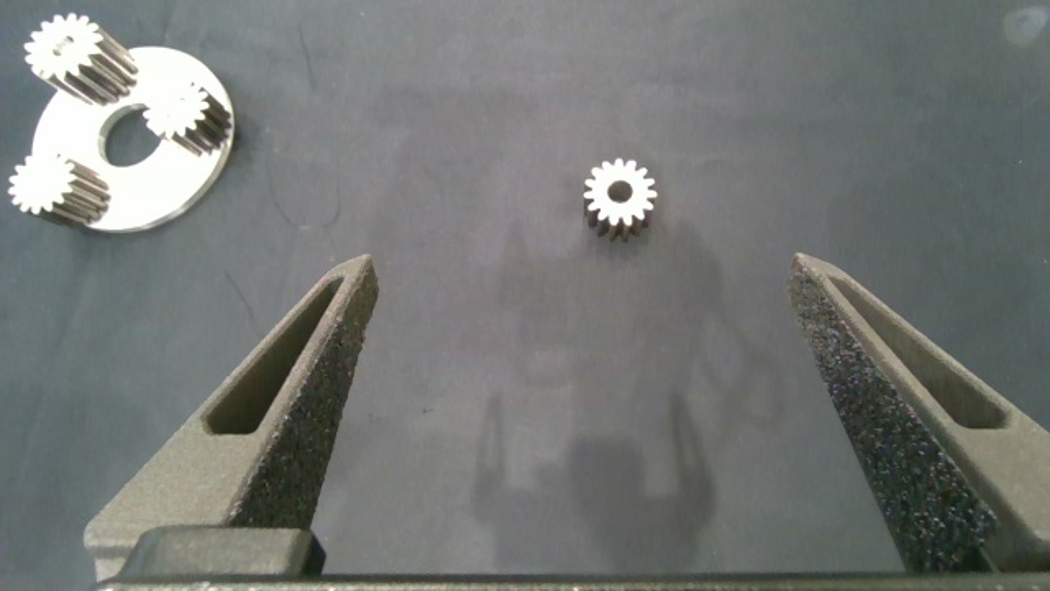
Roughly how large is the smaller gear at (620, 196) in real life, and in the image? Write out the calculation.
Physical span: about 4.4 cm
Opposite edges: (615, 237), (625, 162)
Apparent span = sqrt((625 - 615)^2 + (237 - 162)^2) = 76 px
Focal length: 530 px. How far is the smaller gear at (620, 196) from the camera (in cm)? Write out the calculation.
Distance from the camera = focal length * physical span / apparent span = 530 * 4.4 / 76 = 30.7 cm
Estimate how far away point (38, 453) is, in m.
0.325
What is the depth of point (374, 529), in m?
0.301
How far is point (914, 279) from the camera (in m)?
0.310
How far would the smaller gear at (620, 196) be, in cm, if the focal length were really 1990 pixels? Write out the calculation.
Distance from the camera = focal length * physical span / apparent span = 1990 * 4.4 / 76 = 115.2 cm
